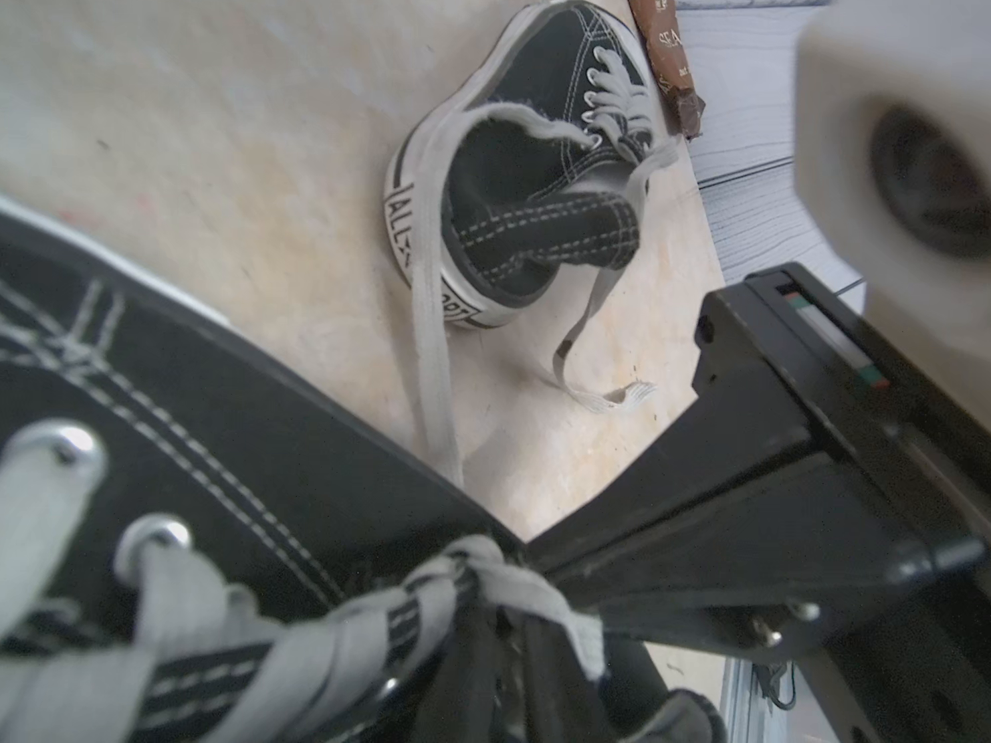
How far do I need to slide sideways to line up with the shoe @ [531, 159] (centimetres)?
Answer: 1.2 to the right
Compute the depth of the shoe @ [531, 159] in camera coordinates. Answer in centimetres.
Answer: 15.1
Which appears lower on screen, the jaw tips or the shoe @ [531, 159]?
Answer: the jaw tips
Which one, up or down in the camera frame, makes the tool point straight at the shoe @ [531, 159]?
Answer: up
